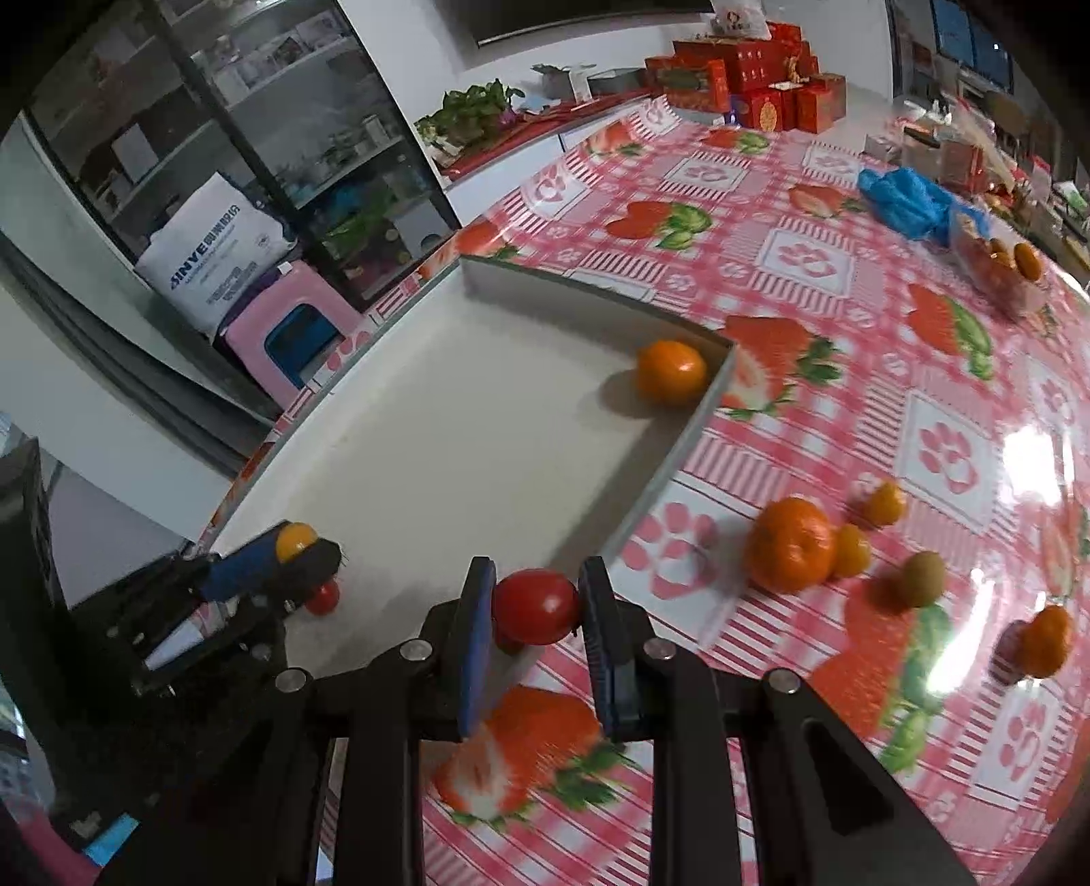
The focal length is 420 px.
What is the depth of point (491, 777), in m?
0.15
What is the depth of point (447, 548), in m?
0.21
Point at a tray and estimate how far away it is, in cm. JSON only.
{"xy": [490, 426], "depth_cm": 24.1}
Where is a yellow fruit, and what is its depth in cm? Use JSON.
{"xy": [853, 548], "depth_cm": 13.6}
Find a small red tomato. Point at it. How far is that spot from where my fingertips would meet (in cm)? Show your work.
Where the fingertips would meet: pixel (537, 581), depth: about 12.9 cm
Small red tomato: pixel (535, 604), depth: about 10.7 cm
Forward = object depth - fingertip depth = 10.7 - 12.9 = -2.2 cm
Right of the fingertips: about -0.1 cm
Down from the fingertips: about 0.0 cm
Straight-line distance = sqrt(forward^2 + right^2 + down^2) = sqrt((-2.2)^2 + (-0.1)^2 + 0.0^2) = 2.2 cm
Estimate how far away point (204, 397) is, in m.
0.81
